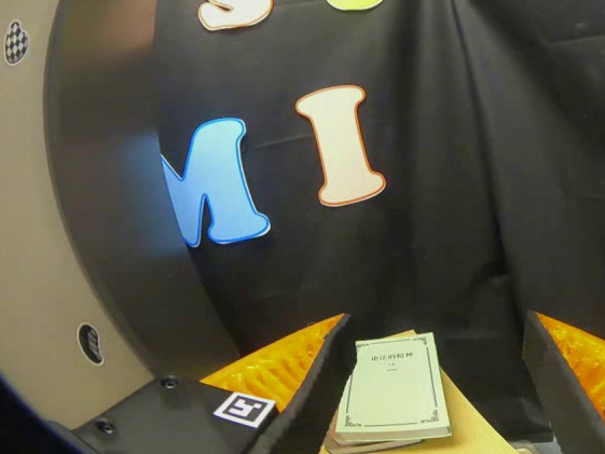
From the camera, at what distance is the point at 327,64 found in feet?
2.460

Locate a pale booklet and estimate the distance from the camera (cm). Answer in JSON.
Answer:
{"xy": [396, 387], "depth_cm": 47.1}

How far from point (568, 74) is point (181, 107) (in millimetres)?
821

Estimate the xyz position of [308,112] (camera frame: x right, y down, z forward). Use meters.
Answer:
(0.003, -0.294, 0.762)

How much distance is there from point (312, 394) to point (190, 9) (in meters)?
0.914

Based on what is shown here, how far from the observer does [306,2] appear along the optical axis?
71.7cm

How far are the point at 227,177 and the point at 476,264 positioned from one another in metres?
0.632

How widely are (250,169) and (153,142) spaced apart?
0.270 m

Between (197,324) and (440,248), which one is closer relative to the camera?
(197,324)

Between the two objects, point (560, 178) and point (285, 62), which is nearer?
point (560, 178)

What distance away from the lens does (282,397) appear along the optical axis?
99mm

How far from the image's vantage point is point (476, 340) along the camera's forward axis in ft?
2.682

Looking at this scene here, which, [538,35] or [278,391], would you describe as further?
[538,35]

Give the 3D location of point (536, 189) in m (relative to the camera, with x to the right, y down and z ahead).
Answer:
(0.444, -0.074, 0.544)

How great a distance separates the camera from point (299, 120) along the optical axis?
0.767 meters

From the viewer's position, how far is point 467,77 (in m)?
0.643

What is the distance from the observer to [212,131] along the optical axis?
2.410 feet

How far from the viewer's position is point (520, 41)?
0.502 meters
